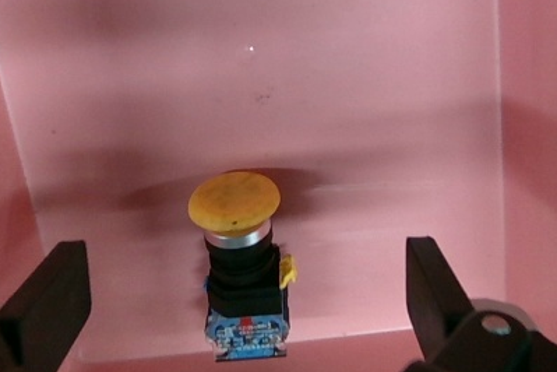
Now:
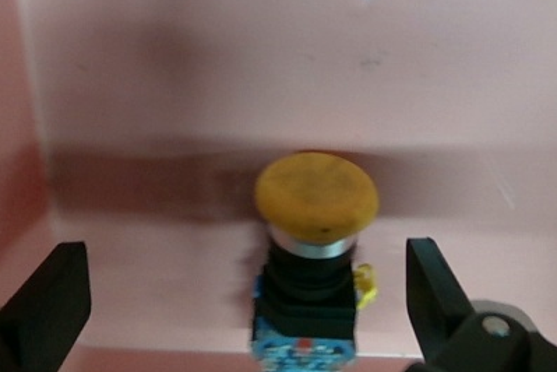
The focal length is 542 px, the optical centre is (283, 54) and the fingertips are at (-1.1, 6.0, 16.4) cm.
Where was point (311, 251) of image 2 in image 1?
[234, 243]
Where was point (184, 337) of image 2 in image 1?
[164, 344]
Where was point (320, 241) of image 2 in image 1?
[235, 233]
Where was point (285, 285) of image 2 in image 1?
[222, 276]
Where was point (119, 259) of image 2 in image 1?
[100, 281]
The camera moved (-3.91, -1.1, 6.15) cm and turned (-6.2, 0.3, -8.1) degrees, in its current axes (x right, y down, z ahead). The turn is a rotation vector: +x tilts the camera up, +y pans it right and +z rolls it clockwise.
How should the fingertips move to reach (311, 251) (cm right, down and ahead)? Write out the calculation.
Same point in image 1: (234, 243)
Lens distortion: small
Corrected for the turn = (234, 243) rotated by (6.2, -0.3, 8.1) degrees = (211, 171)
Shift in x = 211 − 311 = -100 px
Pixels from centre = 211 − 283 = -72 px
Depth = (focal length × move right − pixels from centre × move ahead) / shift = (542 × (-3.91) − (-72) × 6.15) / (-100) = (-2119.22 − (-442.8)) / (-100) = -1676.42 / (-100) = 16.8 cm
Right of the camera = (x − centre x) × depth / focal length = (311 − 283) × 16.8 / 542 = 0.9 cm
Down from the camera = (y − centre y) × depth / focal length = (251 − 54) × 16.8 / 542 = 6.1 cm
From the fingertips = (right, down, depth) − fingertips = (0.9, 6.1, 16.8) − (-1.1, 6.0, 16.4) = (2.0, 0.1, 0.4) cm
Would the fingertips close on that exact spot? yes
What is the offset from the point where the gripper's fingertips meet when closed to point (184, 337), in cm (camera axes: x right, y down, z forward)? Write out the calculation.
Same point in image 1: (164, 344)
Lens distortion: small
Corrected for the turn = (164, 344) rotated by (6.2, -0.3, 8.1) degrees = (133, 254)
Shift in y = 254 − 337 = -83 px
Pixels from centre = 254 − 54 = 200 px
Depth = (focal length × move down − pixels from centre × move ahead) / shift = (542 × (-1.1) − 200 × 6.15) / (-83) = (-596.2 − 1230) / (-83) = -1826.2 / (-83) = 22.0 cm
Right of the camera = (x − centre x) × depth / focal length = (184 − 283) × 22.0 / 542 = -4.0 cm
Down from the camera = (y − centre y) × depth / focal length = (337 − 54) × 22.0 / 542 = 11.5 cm
From the fingertips = (right, down, depth) − fingertips = (-4.0, 11.5, 22.0) − (-1.1, 6.0, 16.4) = (-2.9, 5.5, 5.6) cm
Would the fingertips close on that exact spot? no
